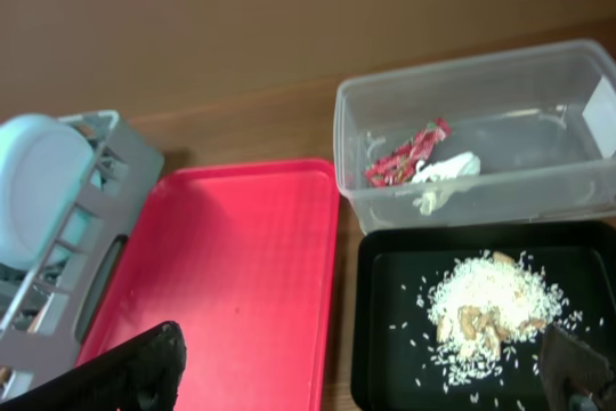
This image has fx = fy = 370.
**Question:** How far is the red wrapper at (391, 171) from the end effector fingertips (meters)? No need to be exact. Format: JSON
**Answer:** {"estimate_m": 0.41}

